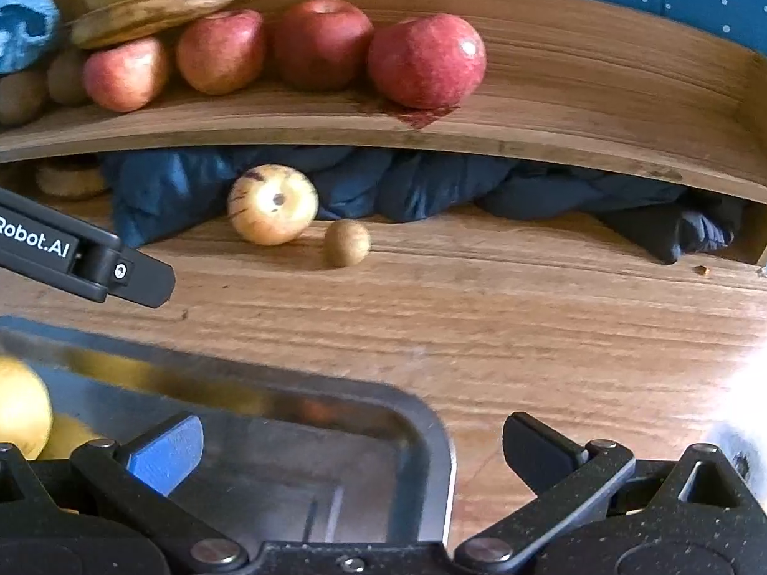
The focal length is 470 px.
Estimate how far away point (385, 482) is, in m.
0.18
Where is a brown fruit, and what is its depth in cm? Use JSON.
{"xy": [20, 95], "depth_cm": 28.7}
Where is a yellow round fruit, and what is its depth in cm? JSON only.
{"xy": [272, 205], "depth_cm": 25.4}
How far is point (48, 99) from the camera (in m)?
0.31
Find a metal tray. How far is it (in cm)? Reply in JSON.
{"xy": [307, 458], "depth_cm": 18.8}
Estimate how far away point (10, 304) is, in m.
0.26
